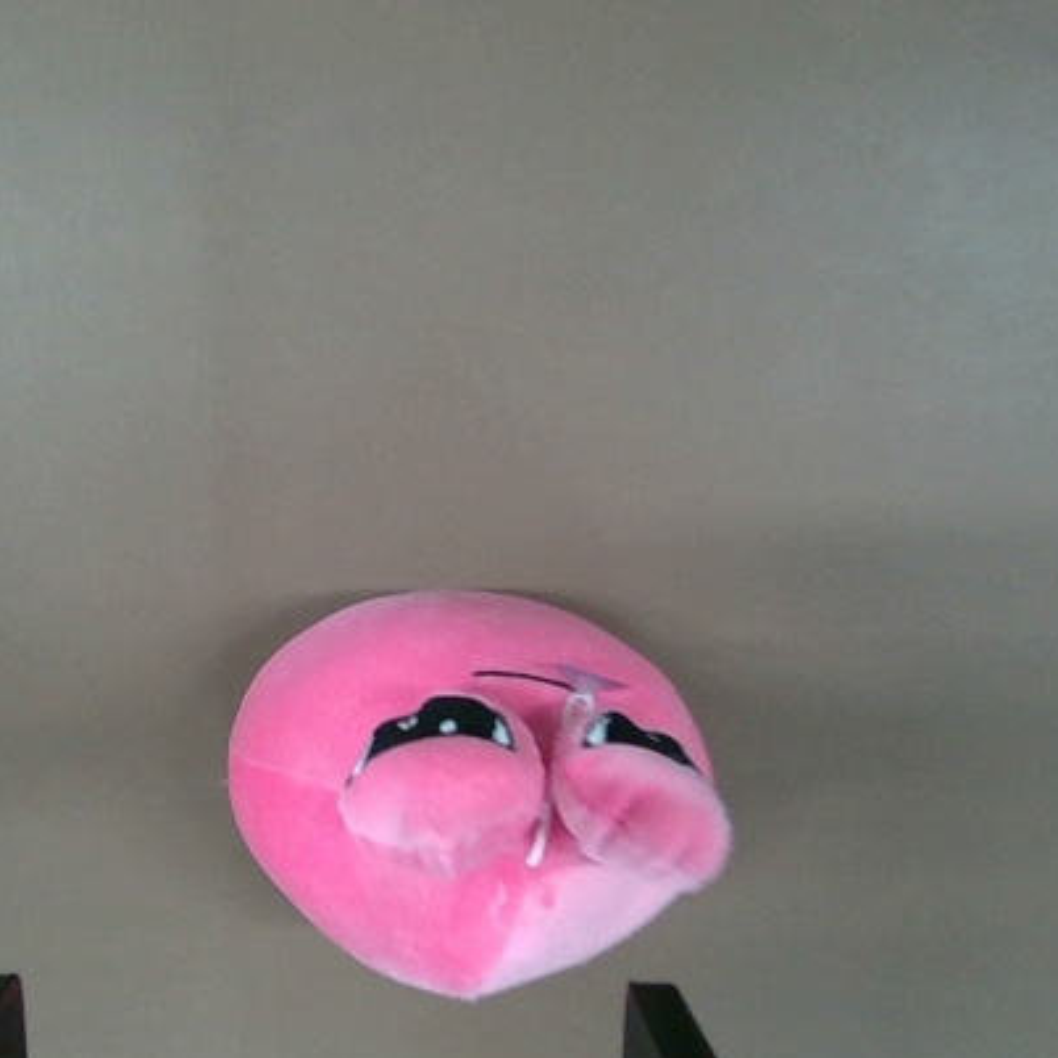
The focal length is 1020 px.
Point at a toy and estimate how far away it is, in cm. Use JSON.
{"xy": [469, 782], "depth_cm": 26.5}
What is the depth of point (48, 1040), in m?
0.506
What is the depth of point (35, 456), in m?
0.432
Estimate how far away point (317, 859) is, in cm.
35.0
